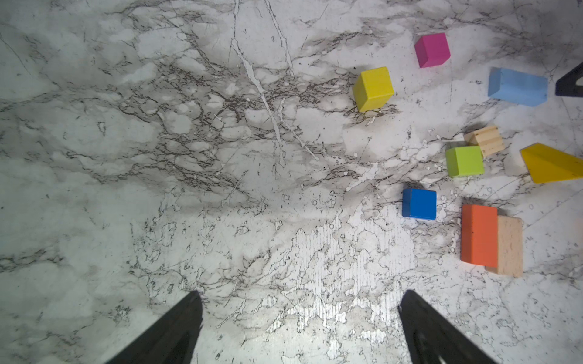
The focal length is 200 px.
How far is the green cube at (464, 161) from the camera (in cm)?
21.4
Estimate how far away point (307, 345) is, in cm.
21.2
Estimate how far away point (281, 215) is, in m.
0.225
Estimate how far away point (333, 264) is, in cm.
22.3
